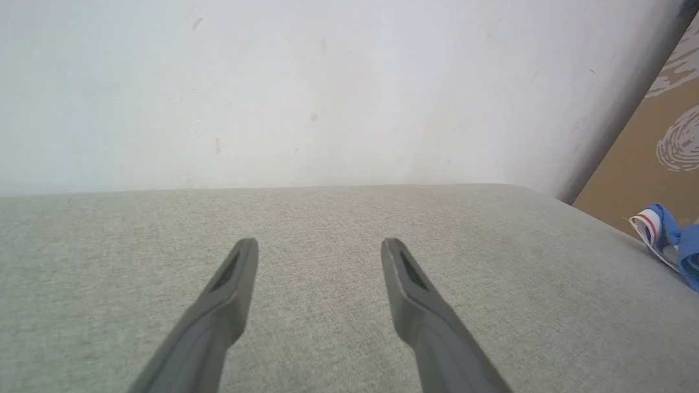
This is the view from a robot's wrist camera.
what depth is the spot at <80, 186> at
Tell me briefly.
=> Approximately 0.32 m.
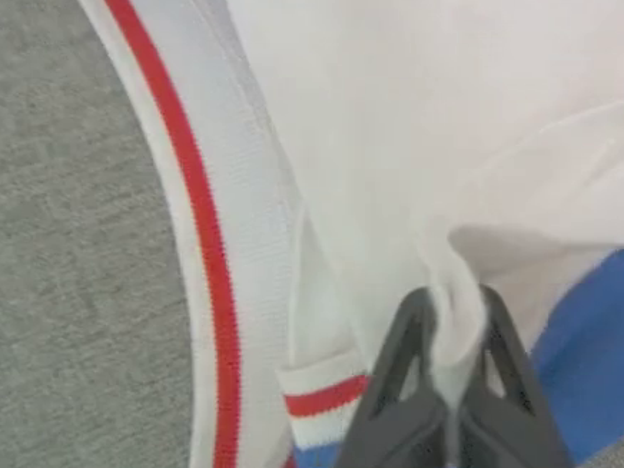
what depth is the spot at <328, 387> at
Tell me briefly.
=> Approximately 0.13 m.
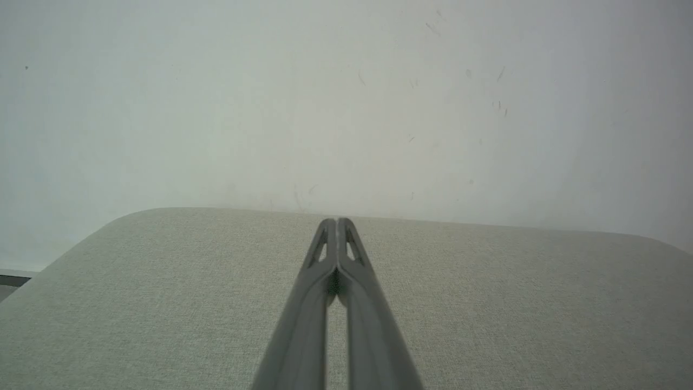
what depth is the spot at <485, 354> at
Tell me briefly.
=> Approximately 0.22 m.
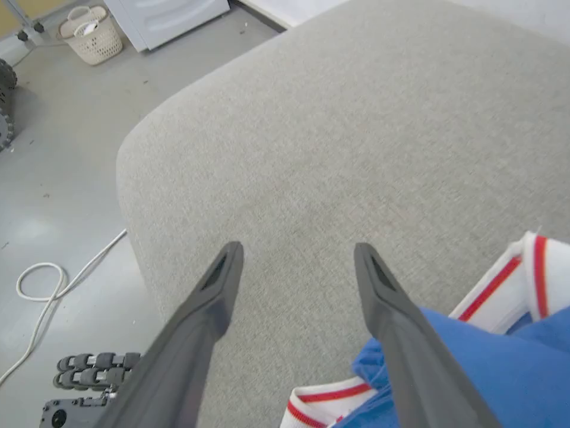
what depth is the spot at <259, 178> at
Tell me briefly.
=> Approximately 0.27 m.
